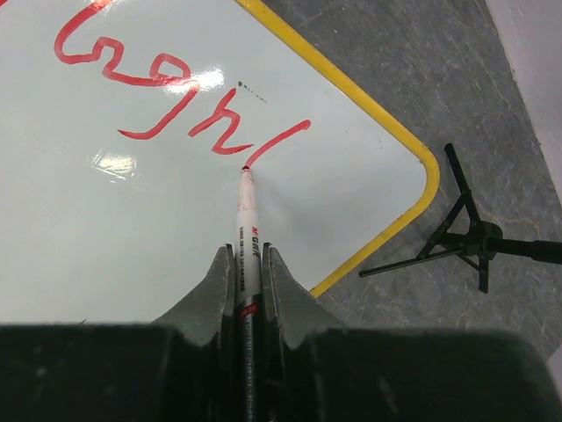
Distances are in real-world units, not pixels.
From the spot at pixel (357, 43) to the spot at pixel (242, 63) it is 0.285 m.
The distance from the spot at pixel (552, 106) to the spot at pixel (140, 24) is 0.545 m.
The distance from the camera to the spot at pixel (242, 63) is 0.157 m.
The spot at pixel (528, 221) is farther from the camera than the spot at pixel (357, 43) by 0.117 m.
Comparing the spot at pixel (140, 24) with the spot at pixel (552, 106), the nearer to the camera is the spot at pixel (140, 24).
Measured from the camera, the spot at pixel (468, 321) is 0.481 m away.
The picture puts the spot at pixel (529, 223) at a depth of 0.521 m.
The distance of the spot at pixel (528, 221) from the spot at pixel (468, 321) is about 0.158 m.
